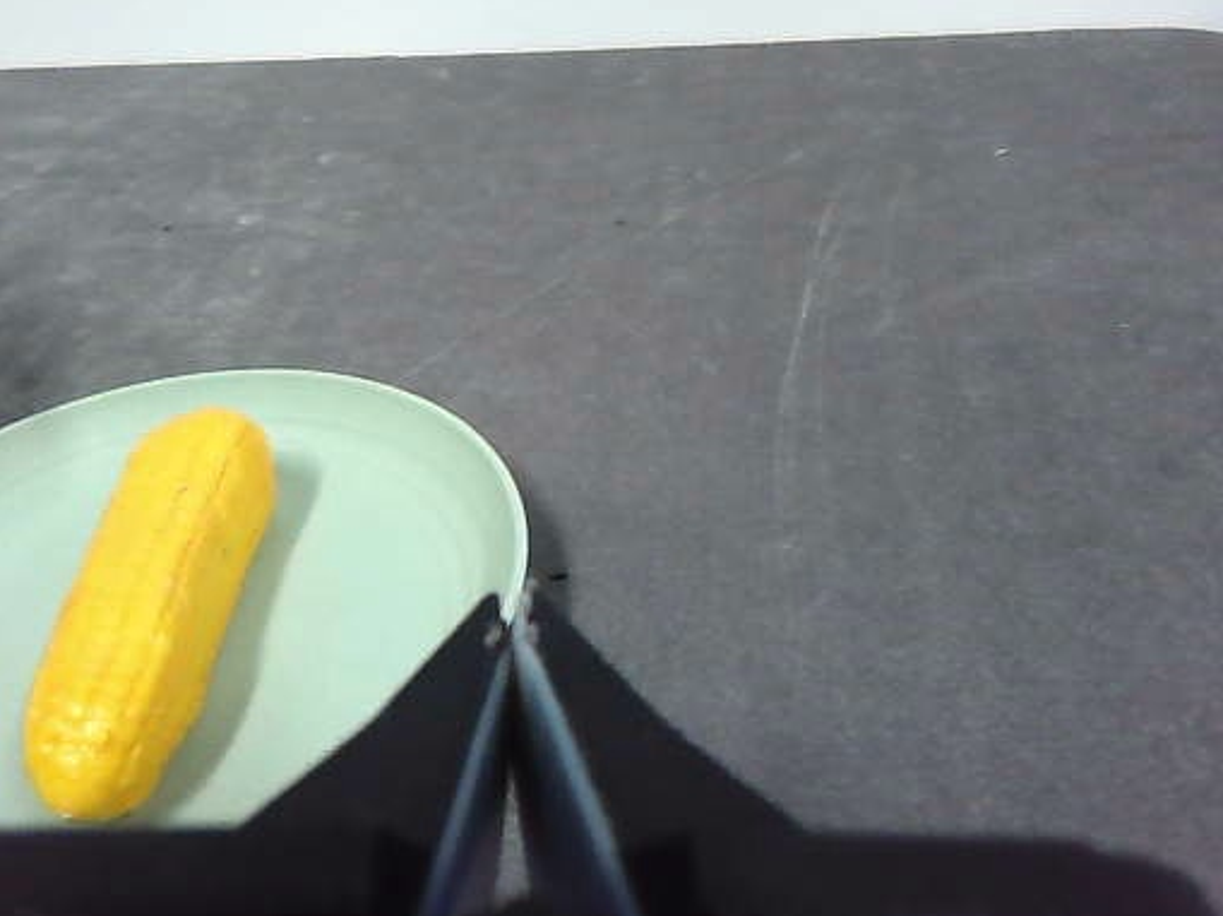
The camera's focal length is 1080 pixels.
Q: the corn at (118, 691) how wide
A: 3.8 centimetres
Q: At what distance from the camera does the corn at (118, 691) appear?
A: 24.1 centimetres
